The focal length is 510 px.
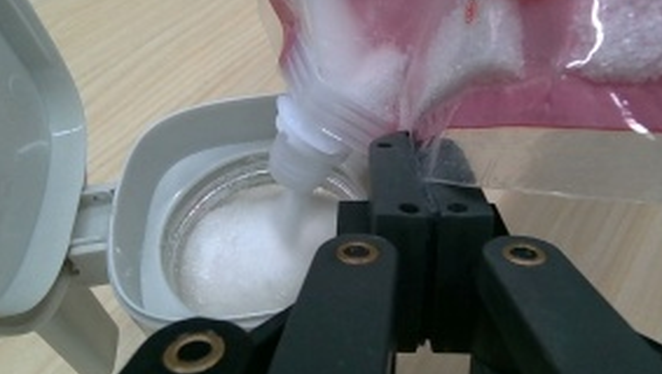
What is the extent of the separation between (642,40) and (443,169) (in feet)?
0.132

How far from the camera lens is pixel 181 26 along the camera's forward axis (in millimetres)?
366

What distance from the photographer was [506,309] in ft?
0.219

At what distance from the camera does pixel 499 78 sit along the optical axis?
0.083 m

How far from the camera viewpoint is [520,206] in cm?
24.9

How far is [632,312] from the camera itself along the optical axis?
21.0cm

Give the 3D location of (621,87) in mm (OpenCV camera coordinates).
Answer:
(43, -15, 71)

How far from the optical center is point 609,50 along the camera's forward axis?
0.070 meters

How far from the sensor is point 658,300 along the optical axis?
21.2 centimetres

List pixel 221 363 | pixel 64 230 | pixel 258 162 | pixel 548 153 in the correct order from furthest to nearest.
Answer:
pixel 258 162
pixel 64 230
pixel 548 153
pixel 221 363

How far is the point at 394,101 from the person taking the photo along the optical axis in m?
0.128

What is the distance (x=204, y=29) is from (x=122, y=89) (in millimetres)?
74

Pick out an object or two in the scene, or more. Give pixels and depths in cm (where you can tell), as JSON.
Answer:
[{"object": "small white jar", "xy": [188, 237], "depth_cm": 15.5}, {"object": "spout", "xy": [307, 143]}]

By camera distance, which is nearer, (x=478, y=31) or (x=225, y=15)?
(x=478, y=31)

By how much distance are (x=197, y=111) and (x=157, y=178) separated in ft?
0.075

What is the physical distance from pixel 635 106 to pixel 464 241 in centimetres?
3.4

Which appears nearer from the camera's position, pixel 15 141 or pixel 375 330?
pixel 375 330

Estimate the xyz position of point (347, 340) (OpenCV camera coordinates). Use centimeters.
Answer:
(0.2, 1.8, 6.0)
